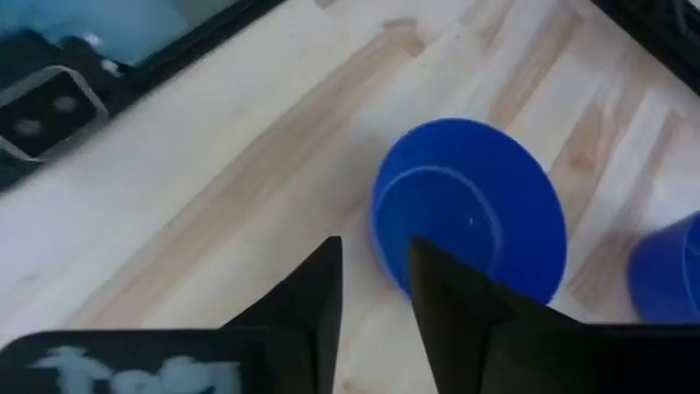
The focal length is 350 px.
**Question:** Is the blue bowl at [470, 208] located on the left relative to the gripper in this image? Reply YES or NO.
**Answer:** NO

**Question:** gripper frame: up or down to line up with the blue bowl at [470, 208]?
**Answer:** down

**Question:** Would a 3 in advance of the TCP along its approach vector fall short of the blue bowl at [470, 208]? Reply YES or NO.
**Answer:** YES

